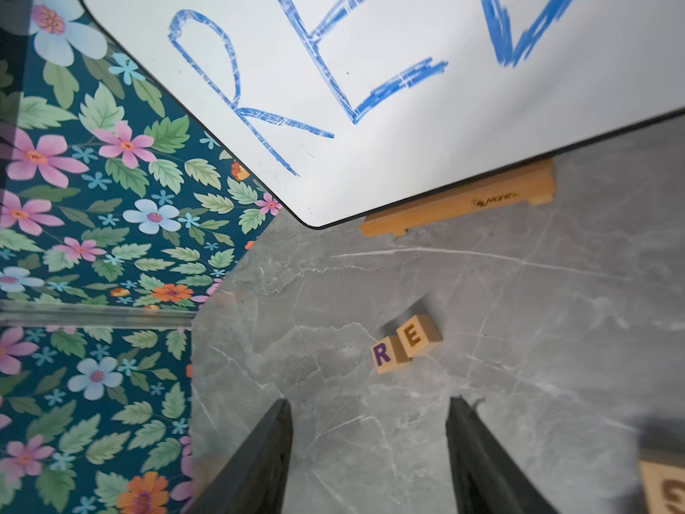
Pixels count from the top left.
Q: How far does the surface at <101, 274> lie from the point of view of this shot?
(A) 19.3 centimetres (B) 35.1 centimetres (C) 115.8 centimetres (D) 63.8 centimetres
A: D
Q: Estimate the camera's range to the surface at <659, 94>.
(A) 24.3 centimetres (B) 15.2 centimetres (C) 9.5 centimetres
A: B
Q: Checking: how far is the surface at <458, 154> from my camera right now?
(A) 23.2 centimetres (B) 9.1 centimetres (C) 37.0 centimetres (D) 14.6 centimetres
A: A
Q: Ranking the surface at <638, 395> and the surface at <27, 238> by distance from the camera, which comes out farther?
(A) the surface at <27, 238> (B) the surface at <638, 395>
A: A
Q: Is it the surface at <38, 175> or the surface at <257, 489> that's farther from the camera?
(A) the surface at <38, 175> (B) the surface at <257, 489>
A: A
